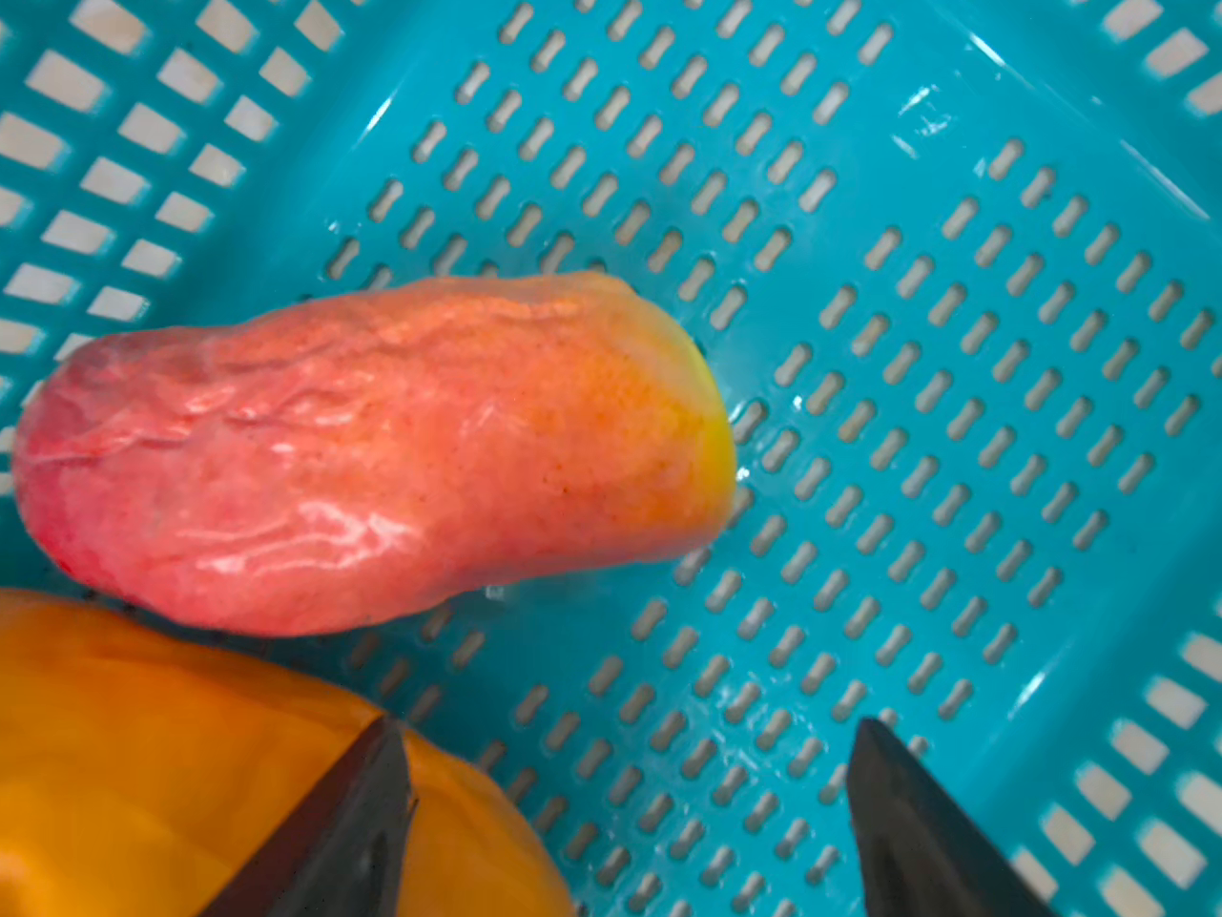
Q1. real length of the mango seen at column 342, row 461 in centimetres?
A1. 10.9 cm

